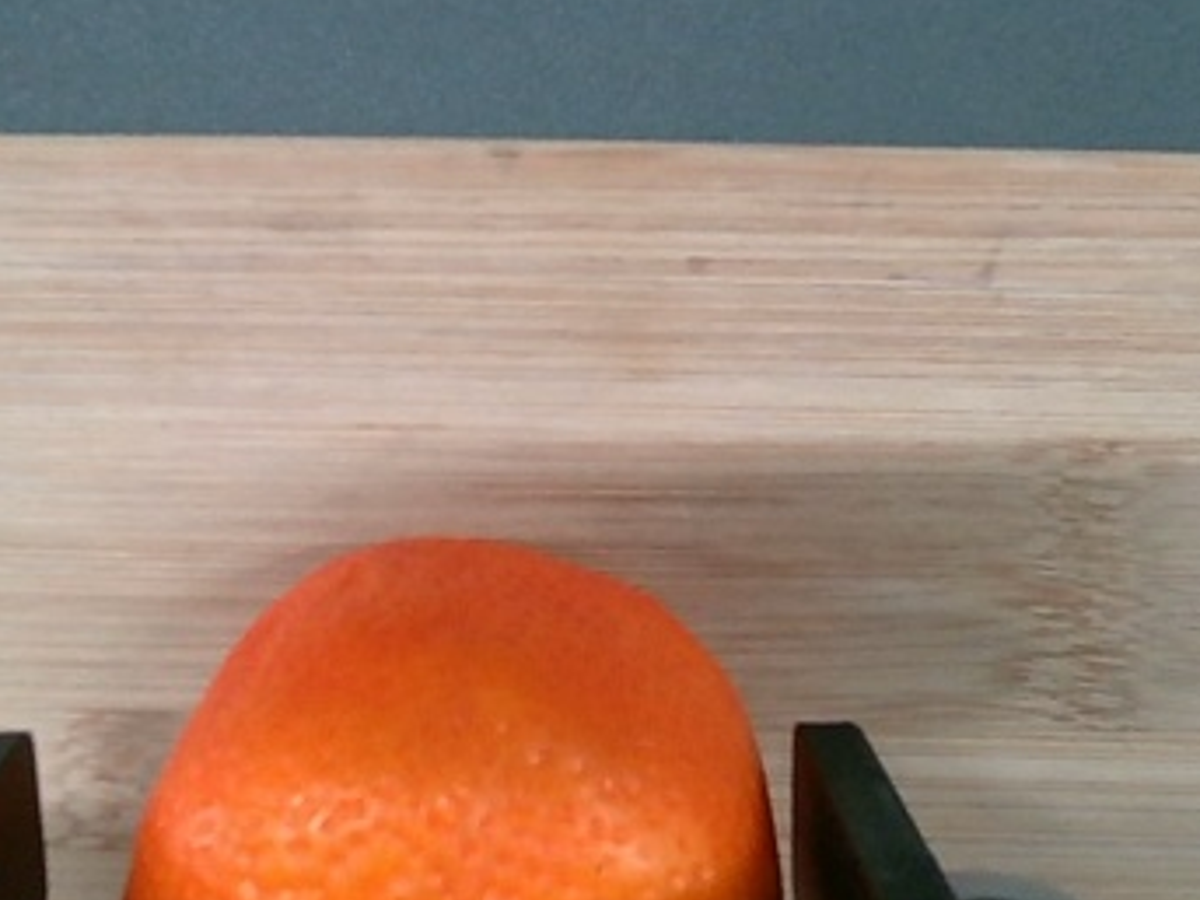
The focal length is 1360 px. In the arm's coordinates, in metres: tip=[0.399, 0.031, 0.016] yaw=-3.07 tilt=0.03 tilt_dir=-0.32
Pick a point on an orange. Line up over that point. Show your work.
Orange: at (453, 887)
Going straight down, the gripper lands at: (422, 822)
Error right in the picture ≈ 0.007 m
Error up in the picture ≈ 0.017 m (as if seen from straight overhead; perspective puts the point's pixel below the landing spot)
Picture right, in the arm's axes = (cos(yaw), sin(yaw)) = (cos(-3.07), sin(-3.07)) = (-0.997, -0.072)
Picture up, in the arm's axes = (-sin(yaw), cos(yaw)) = (0.072, -0.997)
Move = error right · picture right + error up · picture up = 0.007 · (-0.997, -0.072) + 0.017 · (0.072, -0.997) = (-0.006, -0.017) m
Goal = tip + move = (0.399, 0.031) + (-0.006, -0.017) = (0.393, 0.014) m
Distance to move = √((-0.006)² + (-0.017)²) = 0.018 m
Lined up to begin with (within 0.02 m)? 0.018 < 0.02, so yes
